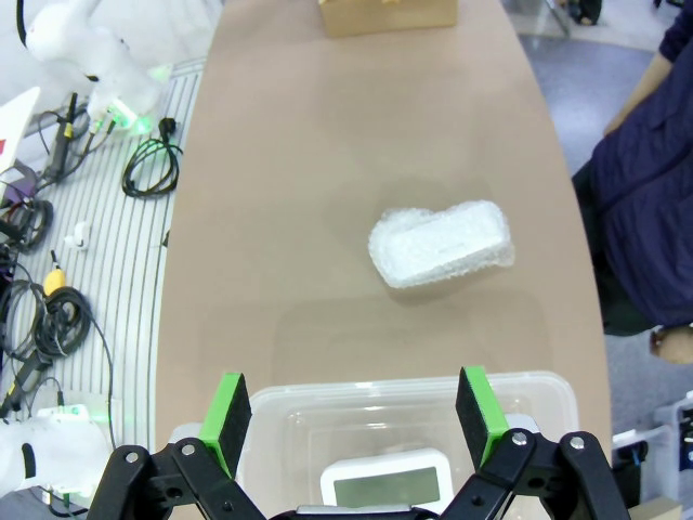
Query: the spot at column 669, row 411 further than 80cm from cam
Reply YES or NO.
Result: YES
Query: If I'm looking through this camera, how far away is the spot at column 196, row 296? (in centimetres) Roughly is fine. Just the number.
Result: 52
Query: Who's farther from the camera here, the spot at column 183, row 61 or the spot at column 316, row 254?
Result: spot at column 183, row 61
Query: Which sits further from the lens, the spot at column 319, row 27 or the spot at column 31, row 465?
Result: spot at column 319, row 27
